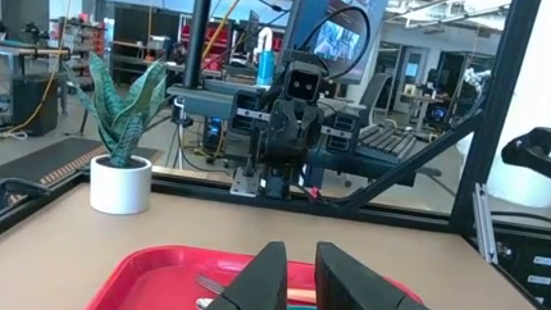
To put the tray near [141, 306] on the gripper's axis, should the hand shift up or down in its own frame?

Move the gripper down.

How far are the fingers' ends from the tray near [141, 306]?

40.1 cm in a straight line.

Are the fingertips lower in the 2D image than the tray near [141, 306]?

No.

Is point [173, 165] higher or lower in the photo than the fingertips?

Point [173, 165] is higher in the photo.

